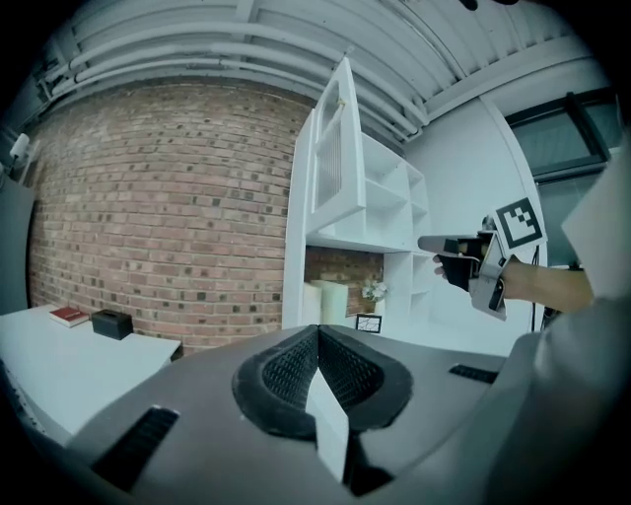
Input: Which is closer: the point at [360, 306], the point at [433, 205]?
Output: point at [360, 306]
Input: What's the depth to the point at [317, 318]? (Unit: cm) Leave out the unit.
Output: 50.9
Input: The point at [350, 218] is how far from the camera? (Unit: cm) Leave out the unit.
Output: 60.1
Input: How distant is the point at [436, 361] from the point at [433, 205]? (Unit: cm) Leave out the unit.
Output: 162.4
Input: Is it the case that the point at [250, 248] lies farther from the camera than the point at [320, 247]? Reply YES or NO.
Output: NO
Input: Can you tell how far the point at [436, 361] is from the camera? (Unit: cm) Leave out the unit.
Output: 4.9
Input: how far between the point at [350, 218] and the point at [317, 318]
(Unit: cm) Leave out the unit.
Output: 41.1
